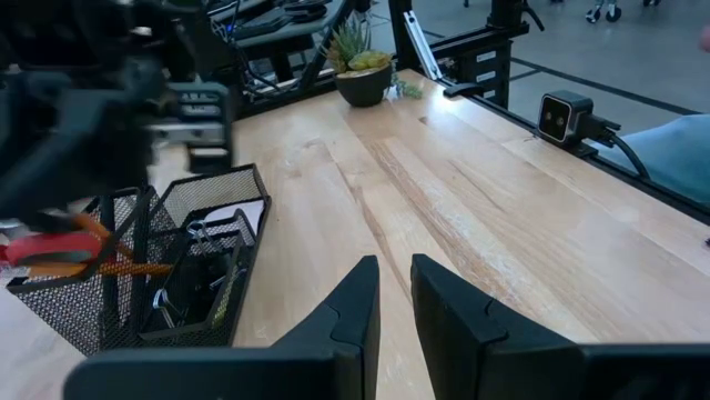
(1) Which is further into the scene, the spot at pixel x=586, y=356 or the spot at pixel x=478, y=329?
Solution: spot at pixel x=478, y=329
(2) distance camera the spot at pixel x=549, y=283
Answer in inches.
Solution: 10.2
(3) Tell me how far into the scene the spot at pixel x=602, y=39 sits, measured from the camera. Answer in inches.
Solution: 130.7
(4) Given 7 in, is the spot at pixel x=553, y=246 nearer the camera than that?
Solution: No.
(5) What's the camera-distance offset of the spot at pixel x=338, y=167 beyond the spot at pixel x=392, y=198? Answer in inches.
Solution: 3.1
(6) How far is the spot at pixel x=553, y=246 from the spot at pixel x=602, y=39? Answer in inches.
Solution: 158.5
